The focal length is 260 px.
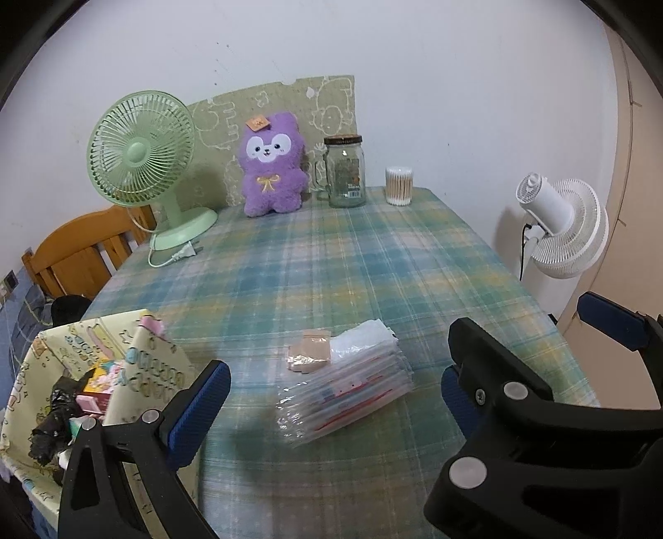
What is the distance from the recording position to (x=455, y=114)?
457 mm

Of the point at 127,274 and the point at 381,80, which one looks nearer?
the point at 127,274

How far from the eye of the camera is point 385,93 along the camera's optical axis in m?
0.433

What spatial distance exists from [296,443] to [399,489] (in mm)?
81

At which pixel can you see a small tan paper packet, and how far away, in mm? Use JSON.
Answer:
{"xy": [310, 351], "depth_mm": 207}

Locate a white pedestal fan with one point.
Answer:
(564,226)

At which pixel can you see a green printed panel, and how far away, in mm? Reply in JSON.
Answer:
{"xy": [327, 104], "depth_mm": 447}

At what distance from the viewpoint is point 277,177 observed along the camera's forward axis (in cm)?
44.9

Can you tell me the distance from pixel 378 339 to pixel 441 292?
0.380 ft

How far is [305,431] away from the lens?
0.553 feet

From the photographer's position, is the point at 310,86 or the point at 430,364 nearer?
the point at 430,364

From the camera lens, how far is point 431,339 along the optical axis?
22.6 centimetres

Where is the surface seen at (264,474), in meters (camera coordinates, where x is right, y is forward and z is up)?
(-0.050, 0.142, -0.131)

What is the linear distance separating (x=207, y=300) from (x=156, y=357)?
17.5 centimetres

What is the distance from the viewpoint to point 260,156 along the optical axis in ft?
1.424

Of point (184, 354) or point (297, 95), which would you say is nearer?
point (184, 354)

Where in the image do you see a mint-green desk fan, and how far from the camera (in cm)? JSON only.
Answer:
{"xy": [143, 154], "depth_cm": 28.6}

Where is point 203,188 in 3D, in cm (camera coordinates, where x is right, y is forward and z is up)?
(-32.5, 53.8, 25.2)

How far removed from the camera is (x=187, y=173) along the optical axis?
1.662ft

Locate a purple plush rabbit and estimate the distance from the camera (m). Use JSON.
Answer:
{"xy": [272, 166], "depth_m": 0.438}

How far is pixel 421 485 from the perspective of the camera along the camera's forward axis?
0.127m

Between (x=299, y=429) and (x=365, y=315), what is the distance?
13.1 cm

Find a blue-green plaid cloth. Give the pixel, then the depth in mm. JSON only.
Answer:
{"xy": [332, 257], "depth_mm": 347}
